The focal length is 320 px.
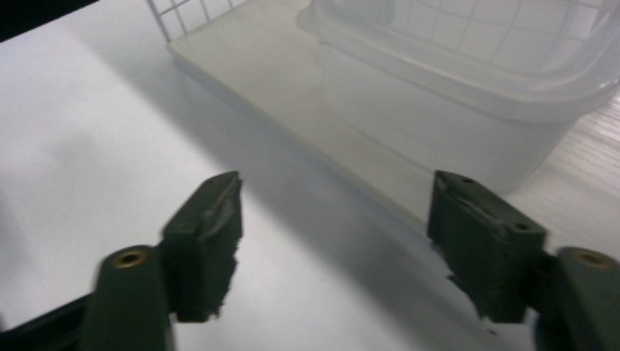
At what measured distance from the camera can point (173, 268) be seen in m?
0.068

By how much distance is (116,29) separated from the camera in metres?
0.308

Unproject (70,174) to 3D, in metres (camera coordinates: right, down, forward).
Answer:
(-0.157, 0.000, 0.207)

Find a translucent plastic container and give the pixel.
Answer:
(454, 110)

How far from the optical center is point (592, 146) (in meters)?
0.160

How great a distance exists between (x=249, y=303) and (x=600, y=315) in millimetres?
130

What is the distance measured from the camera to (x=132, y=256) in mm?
67

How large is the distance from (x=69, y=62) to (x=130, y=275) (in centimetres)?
31.3

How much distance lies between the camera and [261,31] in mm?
255

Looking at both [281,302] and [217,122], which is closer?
[281,302]

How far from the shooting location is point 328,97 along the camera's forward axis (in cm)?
19.3

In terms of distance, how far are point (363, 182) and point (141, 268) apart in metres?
0.120

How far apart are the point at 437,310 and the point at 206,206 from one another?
4.53 inches

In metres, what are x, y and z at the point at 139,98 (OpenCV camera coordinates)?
(-0.132, -0.059, 0.245)

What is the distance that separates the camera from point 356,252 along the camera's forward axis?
0.159 meters

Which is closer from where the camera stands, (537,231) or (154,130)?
(537,231)

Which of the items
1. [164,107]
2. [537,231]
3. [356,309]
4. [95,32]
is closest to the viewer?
[537,231]

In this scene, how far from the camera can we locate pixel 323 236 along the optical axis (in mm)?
166
